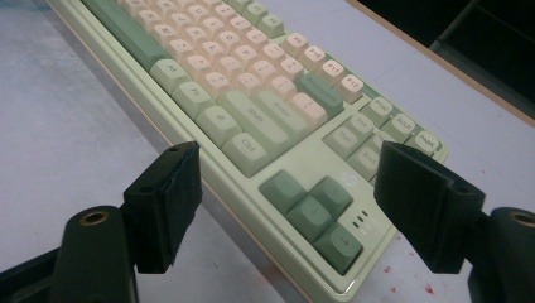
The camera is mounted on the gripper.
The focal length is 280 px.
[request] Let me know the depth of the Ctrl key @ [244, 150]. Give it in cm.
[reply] The depth is 14.5 centimeters.
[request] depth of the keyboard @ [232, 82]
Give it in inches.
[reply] It's roughly 7.1 inches from the lens.
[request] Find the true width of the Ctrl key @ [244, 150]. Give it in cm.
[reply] Approximately 2.2 centimeters.
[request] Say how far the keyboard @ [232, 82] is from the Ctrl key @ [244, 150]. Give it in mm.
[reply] They're about 58 millimeters apart.
